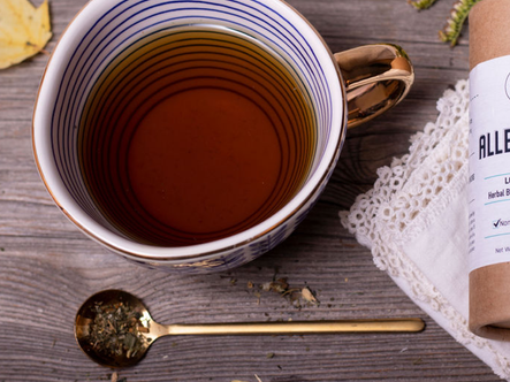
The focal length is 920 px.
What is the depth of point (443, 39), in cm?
40.4
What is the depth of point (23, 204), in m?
0.399
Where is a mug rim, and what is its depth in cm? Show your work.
Position in the image: (195, 249)
Edges: (31, 143), (344, 117)
Apparent span = √((344 - 31)² + (143 - 117)²) = 314 px
True span ≈ 10.5 cm
Depth = focal length · true span / apparent span = 920 · 10.5 / 314 = 30.8 cm
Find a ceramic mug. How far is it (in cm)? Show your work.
Position in the image: (212, 7)
Edges: (32, 124), (412, 73)
Apparent span = √((412 - 32)² + (124 - 73)²) = 383 px
True span ≈ 13.9 cm
Depth = focal length · true span / apparent span = 920 · 13.9 / 383 = 33.4 cm
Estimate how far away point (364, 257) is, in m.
0.393
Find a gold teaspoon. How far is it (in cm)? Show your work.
Position in the image: (136, 327)
Edges: (74, 330), (423, 327)
Apparent span = √((423 - 74)² + (330 - 327)²) = 349 px
True span ≈ 14.7 cm
Depth = focal length · true span / apparent span = 920 · 14.7 / 349 = 38.8 cm
